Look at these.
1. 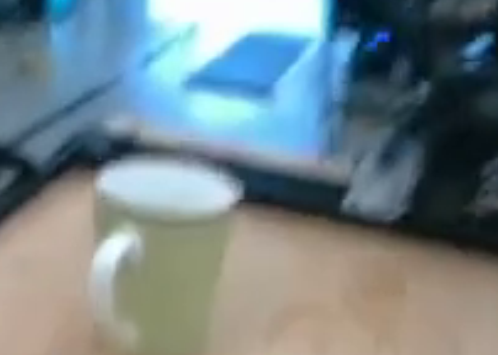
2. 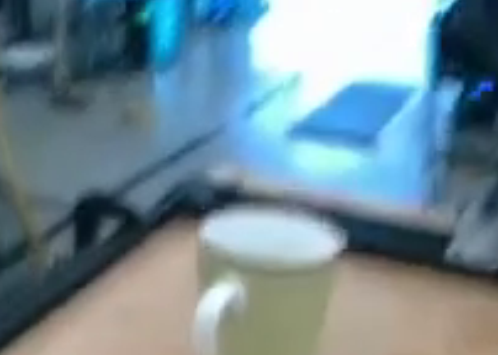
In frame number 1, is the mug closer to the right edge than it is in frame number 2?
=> no
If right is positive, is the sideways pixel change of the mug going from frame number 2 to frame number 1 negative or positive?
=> negative
